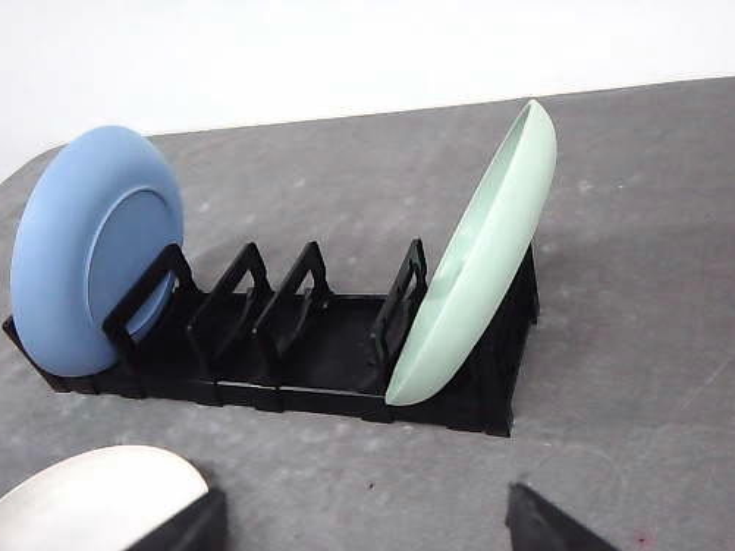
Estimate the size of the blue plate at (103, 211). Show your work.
Actual size ≈ 18.2 cm
Edges: (29, 356), (147, 143)
Apparent size = √((147 - 29)² + (356 - 143)²) = 244 px
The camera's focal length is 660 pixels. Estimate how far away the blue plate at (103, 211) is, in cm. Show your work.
Depth = focal length · actual size / apparent size = 660 · 18.2 / 244 = 49.2 cm
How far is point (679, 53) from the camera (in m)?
0.662
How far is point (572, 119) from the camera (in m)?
0.678
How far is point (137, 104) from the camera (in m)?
0.930
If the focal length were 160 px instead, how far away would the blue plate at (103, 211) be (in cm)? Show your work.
Depth = focal length · actual size / apparent size = 160 · 18.2 / 244 = 11.9 cm
